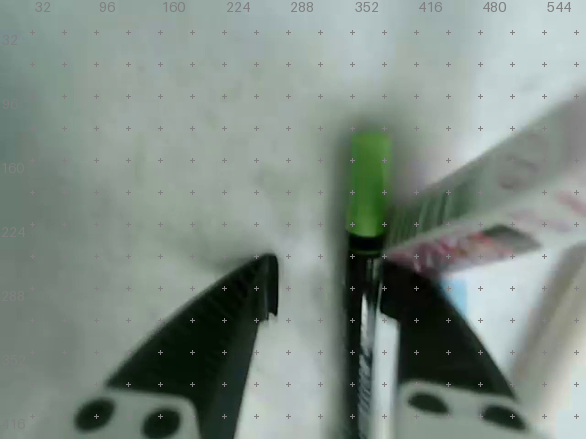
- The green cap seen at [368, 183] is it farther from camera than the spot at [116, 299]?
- no
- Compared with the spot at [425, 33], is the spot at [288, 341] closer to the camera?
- no
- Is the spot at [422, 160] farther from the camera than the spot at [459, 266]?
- yes
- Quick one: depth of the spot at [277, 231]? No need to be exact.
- roughly 6 in
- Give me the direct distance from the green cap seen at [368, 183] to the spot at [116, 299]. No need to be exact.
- roughly 4 in
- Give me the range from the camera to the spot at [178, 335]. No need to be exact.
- roughly 4 in
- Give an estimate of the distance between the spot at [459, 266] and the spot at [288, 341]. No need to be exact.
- roughly 3 in
